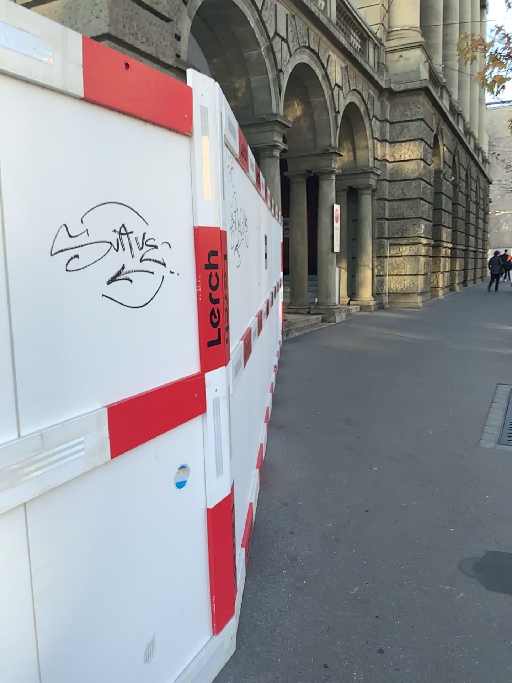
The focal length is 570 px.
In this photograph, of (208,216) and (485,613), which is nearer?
(208,216)

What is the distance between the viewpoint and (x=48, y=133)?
1322 mm

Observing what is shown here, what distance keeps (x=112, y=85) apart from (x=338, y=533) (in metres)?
2.53

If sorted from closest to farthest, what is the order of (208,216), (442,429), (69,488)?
(69,488)
(208,216)
(442,429)

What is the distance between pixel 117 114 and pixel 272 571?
217 centimetres

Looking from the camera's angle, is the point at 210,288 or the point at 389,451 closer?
the point at 210,288

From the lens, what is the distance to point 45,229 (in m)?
1.33

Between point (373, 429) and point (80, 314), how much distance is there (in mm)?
3806

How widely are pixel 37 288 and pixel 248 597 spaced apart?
183cm

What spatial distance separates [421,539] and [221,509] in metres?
1.45

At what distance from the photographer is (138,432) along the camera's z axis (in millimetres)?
1666

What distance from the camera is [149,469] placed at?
174 centimetres

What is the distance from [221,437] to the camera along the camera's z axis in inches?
82.6

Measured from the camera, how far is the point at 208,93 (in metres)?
1.92

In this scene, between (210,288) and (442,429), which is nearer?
(210,288)

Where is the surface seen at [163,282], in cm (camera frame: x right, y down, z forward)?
(-29, -16, 177)

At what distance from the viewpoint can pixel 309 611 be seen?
8.03 ft

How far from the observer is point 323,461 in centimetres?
417

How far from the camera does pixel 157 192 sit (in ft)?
5.65

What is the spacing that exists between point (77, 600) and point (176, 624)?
545 millimetres

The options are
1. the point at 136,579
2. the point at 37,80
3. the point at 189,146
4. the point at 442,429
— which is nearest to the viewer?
the point at 37,80

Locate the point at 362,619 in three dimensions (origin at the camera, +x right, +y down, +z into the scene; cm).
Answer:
(45, 120, 239)

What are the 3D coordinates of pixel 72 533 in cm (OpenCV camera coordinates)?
(-47, 51, 145)
